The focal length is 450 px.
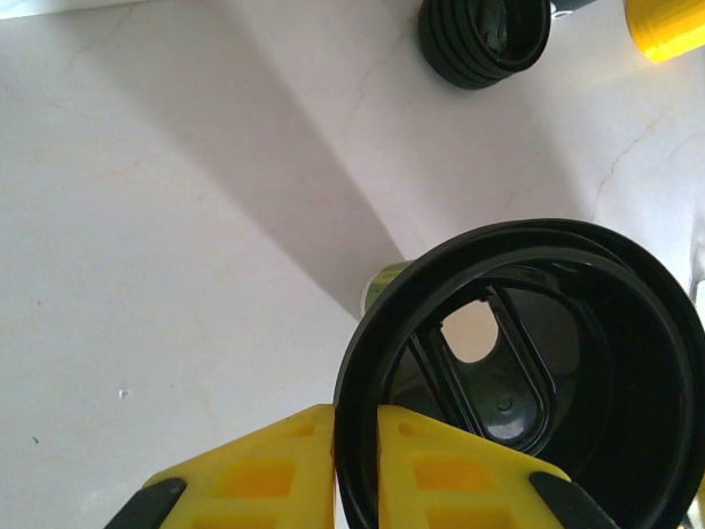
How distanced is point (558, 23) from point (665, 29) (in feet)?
0.387

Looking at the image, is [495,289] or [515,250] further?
[495,289]

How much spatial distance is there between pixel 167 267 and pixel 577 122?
396 millimetres

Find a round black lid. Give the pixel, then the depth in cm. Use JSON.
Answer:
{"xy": [533, 376], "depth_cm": 11.9}

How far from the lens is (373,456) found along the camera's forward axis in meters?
0.092

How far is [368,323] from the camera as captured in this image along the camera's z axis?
89mm

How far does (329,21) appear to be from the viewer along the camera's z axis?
1.084 feet

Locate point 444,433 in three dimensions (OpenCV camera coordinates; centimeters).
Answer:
(1.6, 2.9, 7.7)

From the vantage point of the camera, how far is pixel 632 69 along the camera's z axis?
1.554 feet

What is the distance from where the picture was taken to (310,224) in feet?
1.064

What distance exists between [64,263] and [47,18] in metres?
0.142

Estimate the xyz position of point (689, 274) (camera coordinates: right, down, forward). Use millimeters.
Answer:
(386, 12, 514)

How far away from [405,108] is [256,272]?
175 millimetres

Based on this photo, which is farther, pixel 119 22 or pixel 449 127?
pixel 449 127

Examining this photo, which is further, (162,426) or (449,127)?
(449,127)

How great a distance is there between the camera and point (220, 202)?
298 mm

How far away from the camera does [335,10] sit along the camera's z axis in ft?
1.090

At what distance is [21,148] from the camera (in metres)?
0.252
